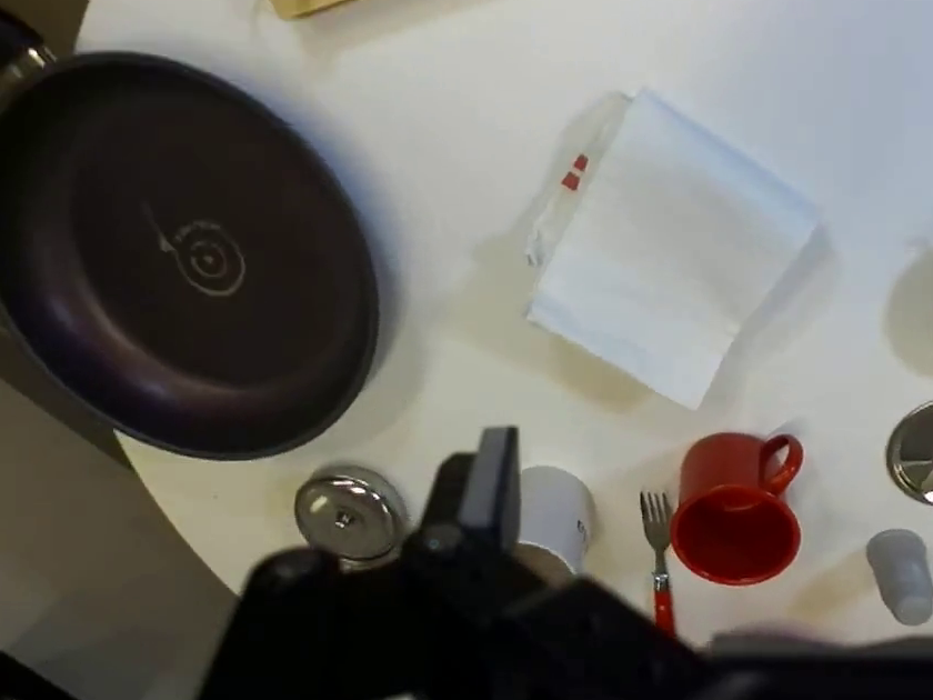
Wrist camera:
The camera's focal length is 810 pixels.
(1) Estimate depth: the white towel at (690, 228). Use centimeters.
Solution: 54.6 centimeters
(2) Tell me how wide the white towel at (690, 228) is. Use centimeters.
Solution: 14.2 centimeters
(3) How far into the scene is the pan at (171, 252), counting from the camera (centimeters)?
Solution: 64.1 centimeters
